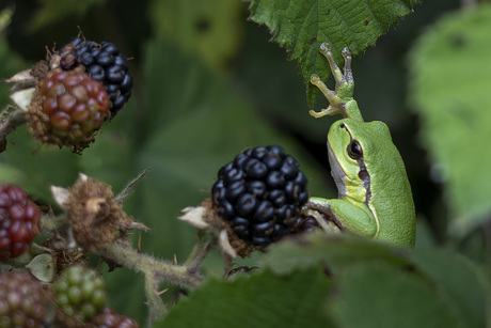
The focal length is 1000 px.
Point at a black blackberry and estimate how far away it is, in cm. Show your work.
Location: (260, 194)
Endpoints: (246, 241), (276, 145)
Apparent span = √((276 - 246)² + (241 - 145)²) = 101 px
Actual span ≈ 1.8 cm
Depth = focal length · actual span / apparent span = 1000 · 1.8 / 101 = 17.8 cm
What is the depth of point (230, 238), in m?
0.178
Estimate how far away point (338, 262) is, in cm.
14.6
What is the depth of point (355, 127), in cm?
23.2
